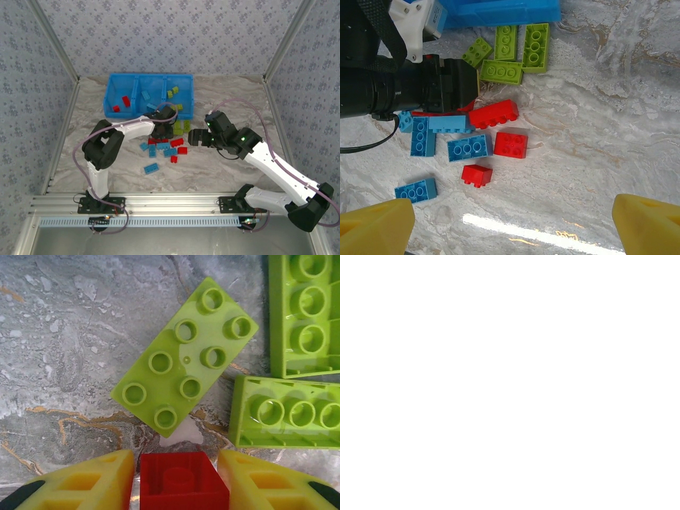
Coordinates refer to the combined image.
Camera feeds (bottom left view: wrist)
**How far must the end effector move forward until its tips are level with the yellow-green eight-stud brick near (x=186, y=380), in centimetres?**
0.9 cm or so.

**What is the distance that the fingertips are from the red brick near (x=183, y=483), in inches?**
Distance is 0.5 in.

